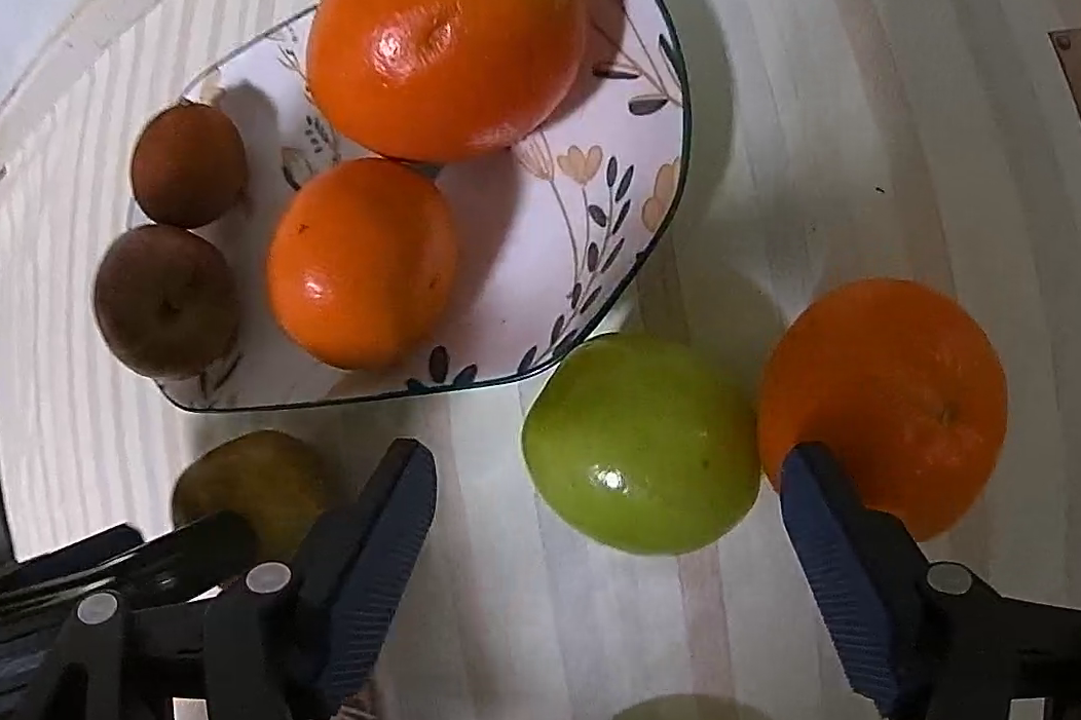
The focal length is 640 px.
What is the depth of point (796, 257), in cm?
17.5
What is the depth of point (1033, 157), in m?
0.153
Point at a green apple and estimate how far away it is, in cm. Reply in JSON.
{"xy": [641, 449], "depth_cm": 13.7}
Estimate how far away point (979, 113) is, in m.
0.160
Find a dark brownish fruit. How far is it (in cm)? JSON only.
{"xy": [161, 296], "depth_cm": 19.0}
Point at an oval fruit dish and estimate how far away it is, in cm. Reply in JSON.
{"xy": [561, 217], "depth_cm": 19.0}
